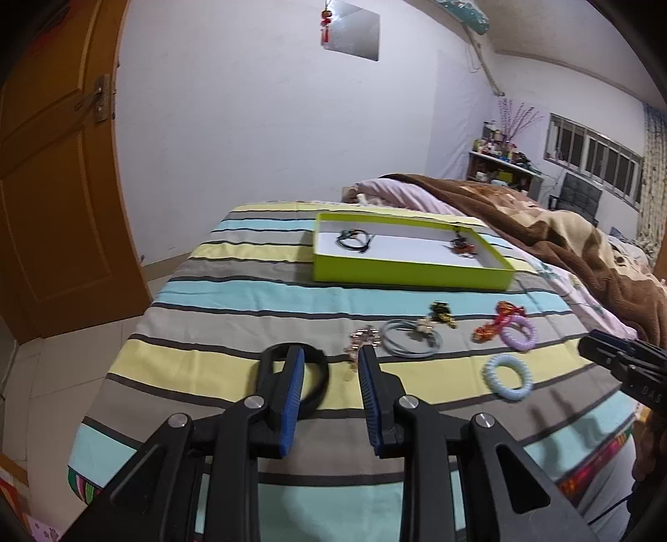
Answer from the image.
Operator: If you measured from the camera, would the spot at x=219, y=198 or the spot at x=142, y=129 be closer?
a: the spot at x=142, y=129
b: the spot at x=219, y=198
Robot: a
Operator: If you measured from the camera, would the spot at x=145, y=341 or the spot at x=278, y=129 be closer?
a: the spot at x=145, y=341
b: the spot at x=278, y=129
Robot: a
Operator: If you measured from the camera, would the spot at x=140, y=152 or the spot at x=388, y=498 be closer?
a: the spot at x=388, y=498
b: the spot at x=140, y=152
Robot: a
